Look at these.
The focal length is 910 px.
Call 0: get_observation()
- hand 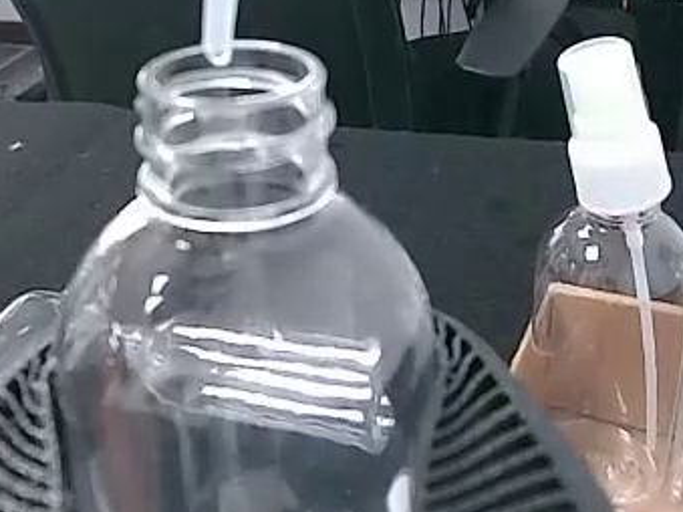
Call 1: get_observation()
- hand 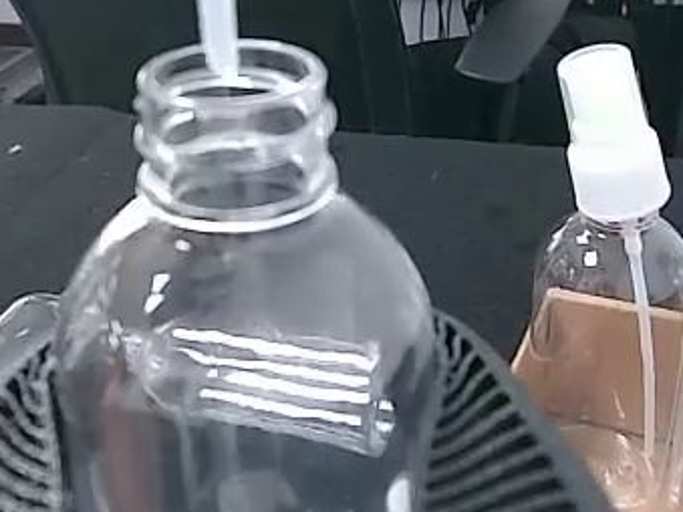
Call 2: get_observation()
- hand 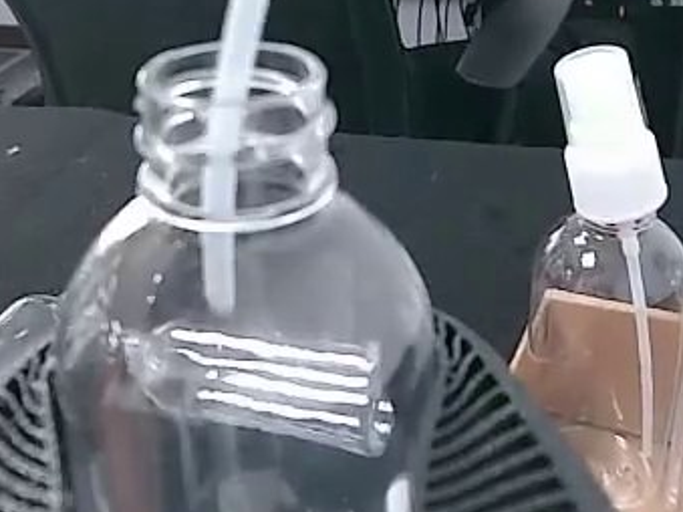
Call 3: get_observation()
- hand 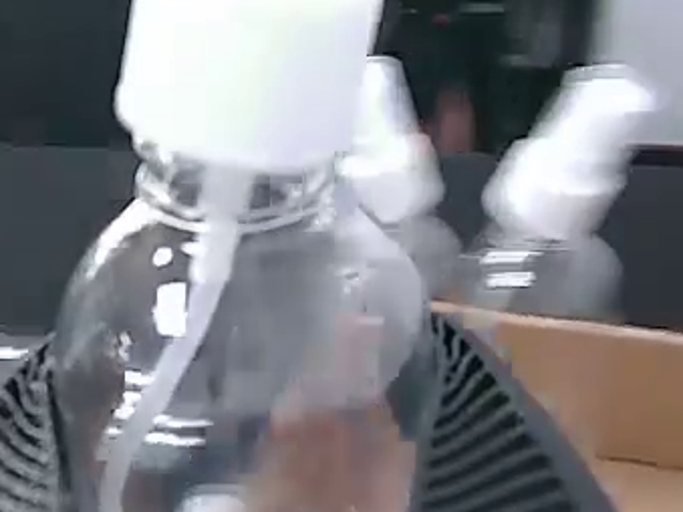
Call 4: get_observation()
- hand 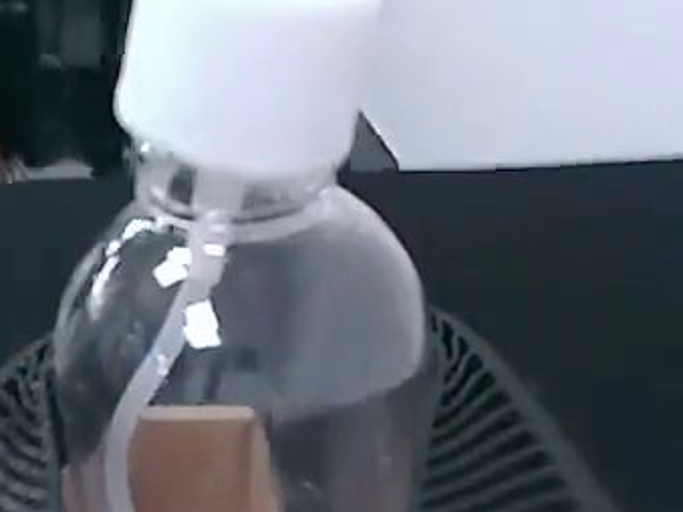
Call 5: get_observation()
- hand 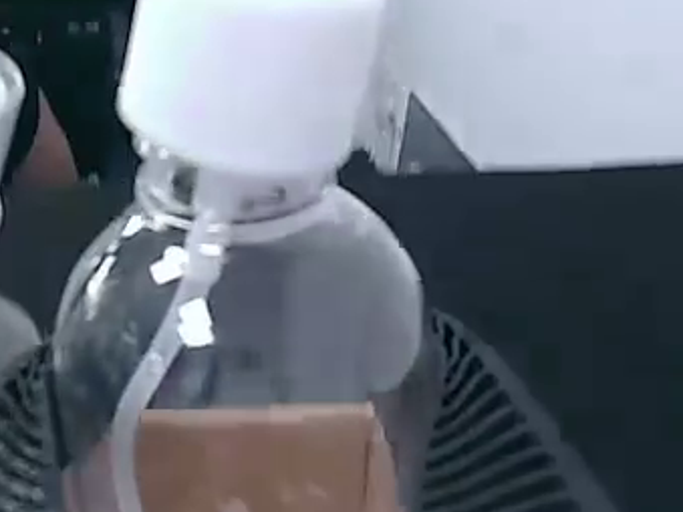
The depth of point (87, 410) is 10.6 cm.
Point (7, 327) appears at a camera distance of 15.9 cm.
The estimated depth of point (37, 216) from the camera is 34.9 cm.
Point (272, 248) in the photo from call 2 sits 9.8 cm from the camera.
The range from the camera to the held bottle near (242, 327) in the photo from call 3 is 10.0 cm.
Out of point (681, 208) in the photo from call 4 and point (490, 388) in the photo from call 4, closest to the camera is point (490, 388) in the photo from call 4.
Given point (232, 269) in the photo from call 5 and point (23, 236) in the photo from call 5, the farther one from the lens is point (23, 236) in the photo from call 5.
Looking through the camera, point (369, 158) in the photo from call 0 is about 46.0 cm away.
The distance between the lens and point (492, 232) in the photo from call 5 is 35.3 cm.
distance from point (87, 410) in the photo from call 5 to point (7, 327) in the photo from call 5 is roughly 6.1 cm
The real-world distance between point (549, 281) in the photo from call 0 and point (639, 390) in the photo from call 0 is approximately 4.6 cm.
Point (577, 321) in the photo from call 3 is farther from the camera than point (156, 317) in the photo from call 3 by 15.8 cm.
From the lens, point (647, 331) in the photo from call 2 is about 26.2 cm away.
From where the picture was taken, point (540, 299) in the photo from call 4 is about 35.0 cm away.
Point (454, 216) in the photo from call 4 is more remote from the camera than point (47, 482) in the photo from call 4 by 28.8 cm.
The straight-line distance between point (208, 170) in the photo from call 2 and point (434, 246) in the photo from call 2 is 30.8 cm.
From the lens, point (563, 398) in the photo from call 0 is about 28.6 cm away.
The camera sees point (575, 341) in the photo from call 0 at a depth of 27.1 cm.
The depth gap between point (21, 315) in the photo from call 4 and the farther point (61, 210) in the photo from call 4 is 5.2 cm.
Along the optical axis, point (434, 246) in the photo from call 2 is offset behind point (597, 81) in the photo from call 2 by 18.0 cm.
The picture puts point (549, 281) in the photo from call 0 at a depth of 25.9 cm.
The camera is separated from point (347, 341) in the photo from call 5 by 10.4 cm.
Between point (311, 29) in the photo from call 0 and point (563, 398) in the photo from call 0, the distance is 48.9 cm.
